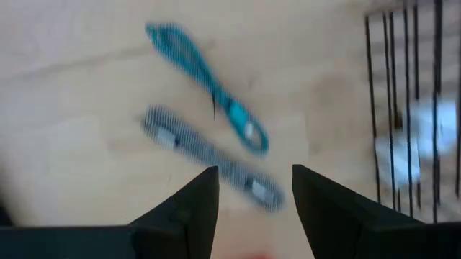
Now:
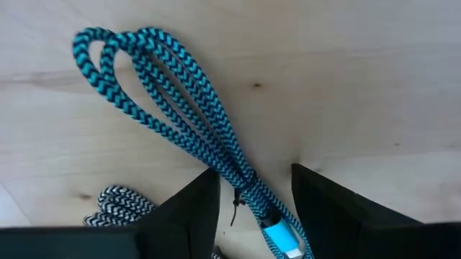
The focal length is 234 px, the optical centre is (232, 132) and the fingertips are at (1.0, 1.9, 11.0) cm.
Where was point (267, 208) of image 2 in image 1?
[227, 101]
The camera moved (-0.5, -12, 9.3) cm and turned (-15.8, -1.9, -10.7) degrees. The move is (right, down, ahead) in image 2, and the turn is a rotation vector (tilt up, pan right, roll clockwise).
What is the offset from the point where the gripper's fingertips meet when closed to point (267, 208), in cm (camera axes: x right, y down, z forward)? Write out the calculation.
Same point in image 1: (227, 101)
Lens distortion: small
Corrected for the turn = (227, 101) rotated by (15.8, 1.9, 10.7) degrees = (247, 32)
Shift in y = 32 − 208 = -176 px
Pixels from centre = 32 − 132 = -100 px
Depth = (focal length × move down − pixels from centre × move ahead) / shift = (234 × (-12) − (-100) × 9.3) / (-176) = (-2808 − (-930)) / (-176) = -1878 / (-176) = 10.7 cm
Right of the camera = (x − centre x) × depth / focal length = (267 − 232) × 10.7 / 234 = 1.6 cm
Down from the camera = (y − centre y) × depth / focal length = (208 − 132) × 10.7 / 234 = 3.5 cm
From the fingertips = (right, down, depth) − fingertips = (1.6, 3.5, 10.7) − (1.0, 1.9, 11.0) = (0.6, 1.6, -0.3) cm
Between the fingers? maybe
